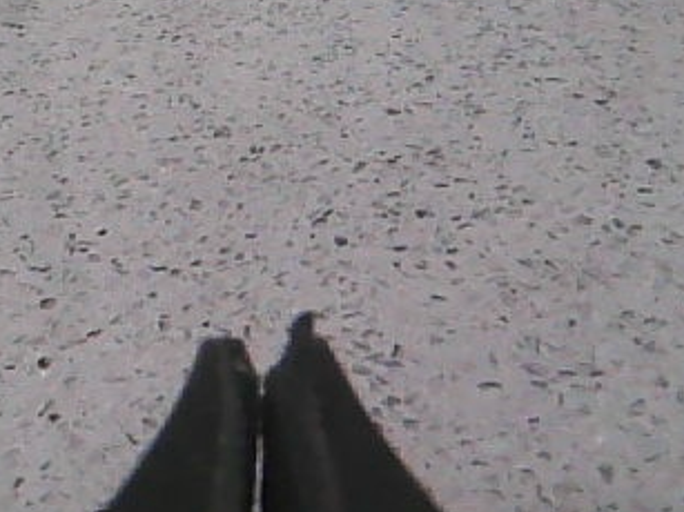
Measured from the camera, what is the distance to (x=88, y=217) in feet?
0.69

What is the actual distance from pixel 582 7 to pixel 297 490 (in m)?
0.21

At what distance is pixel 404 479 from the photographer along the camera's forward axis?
0.291 ft

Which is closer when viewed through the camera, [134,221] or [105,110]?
[134,221]

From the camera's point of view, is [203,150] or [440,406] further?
[203,150]

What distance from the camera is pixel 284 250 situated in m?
0.20

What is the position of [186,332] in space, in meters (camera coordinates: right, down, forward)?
(-0.026, 0.013, 0.187)

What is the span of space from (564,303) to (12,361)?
0.306ft

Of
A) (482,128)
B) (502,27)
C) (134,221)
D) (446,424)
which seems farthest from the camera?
(502,27)

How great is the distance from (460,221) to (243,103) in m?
0.06

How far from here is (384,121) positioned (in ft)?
0.76

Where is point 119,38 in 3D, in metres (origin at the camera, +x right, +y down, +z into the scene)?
(-0.054, -0.052, 0.258)

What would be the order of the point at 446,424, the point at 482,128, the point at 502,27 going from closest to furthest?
1. the point at 446,424
2. the point at 482,128
3. the point at 502,27

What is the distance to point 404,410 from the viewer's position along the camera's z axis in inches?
6.93

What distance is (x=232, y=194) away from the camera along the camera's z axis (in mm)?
214

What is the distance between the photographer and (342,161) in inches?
8.73

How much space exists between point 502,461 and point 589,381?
2.2 centimetres

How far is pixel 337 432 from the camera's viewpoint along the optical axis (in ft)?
0.31

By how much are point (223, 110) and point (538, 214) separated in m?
0.07

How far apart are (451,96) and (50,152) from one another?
8.7 centimetres

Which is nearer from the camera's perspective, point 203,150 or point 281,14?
point 203,150

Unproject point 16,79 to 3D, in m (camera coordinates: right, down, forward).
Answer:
(-0.075, -0.040, 0.245)

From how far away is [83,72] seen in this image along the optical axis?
9.73 inches
